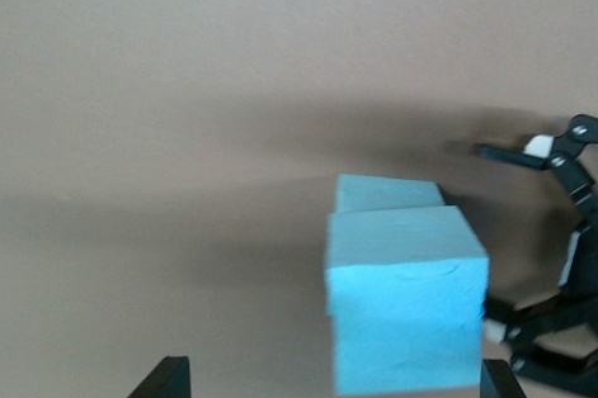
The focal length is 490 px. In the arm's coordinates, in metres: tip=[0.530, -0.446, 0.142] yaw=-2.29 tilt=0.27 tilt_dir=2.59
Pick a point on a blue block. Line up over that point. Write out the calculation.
Blue block: at (359, 192)
Spot straight below the gripper: (338, 311)
Gap right in the image ≈ 0.012 m
Gap up in the image ≈ 0.016 m
Image right, in the arm's axes = (cos(yaw), sin(yaw)) = (cos(-2.29), sin(-2.29)) = (-0.659, -0.752)
Image up, in the arm's axes = (-sin(yaw), cos(yaw)) = (0.752, -0.659)
Move = gap right × image right + gap up × image up = 0.012 × (-0.659, -0.752) + 0.016 × (0.752, -0.659) = (0.004, -0.020) m
New position = tip + move = (0.530, -0.446) + (0.004, -0.020) = (0.534, -0.466) m
Length of the move = √(0.004² + (-0.020)²) = 0.02040 m
Already lined up (within 0.02 m)? 0.02040 ≥ 0.02, so no
